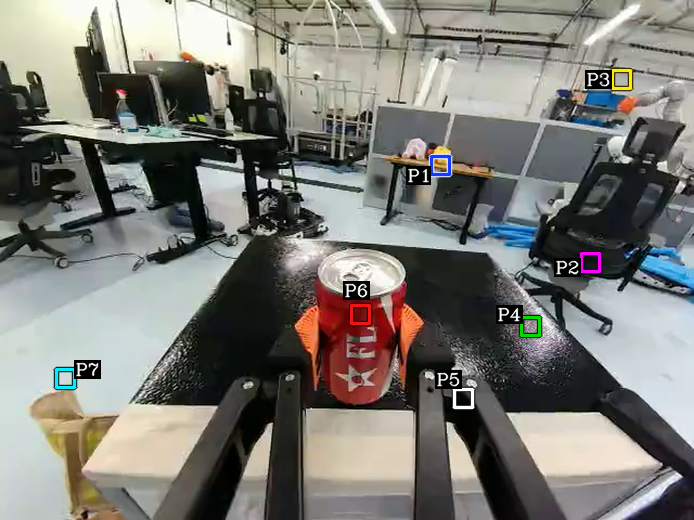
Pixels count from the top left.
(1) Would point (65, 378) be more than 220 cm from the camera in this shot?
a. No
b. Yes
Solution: a
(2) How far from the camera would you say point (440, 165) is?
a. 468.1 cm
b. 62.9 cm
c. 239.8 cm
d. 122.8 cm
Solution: c
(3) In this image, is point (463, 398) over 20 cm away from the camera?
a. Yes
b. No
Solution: b
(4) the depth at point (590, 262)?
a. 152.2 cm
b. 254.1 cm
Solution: a
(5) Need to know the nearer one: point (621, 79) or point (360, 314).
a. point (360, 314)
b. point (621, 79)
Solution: a
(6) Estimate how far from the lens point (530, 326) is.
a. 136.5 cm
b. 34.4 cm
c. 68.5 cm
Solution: b
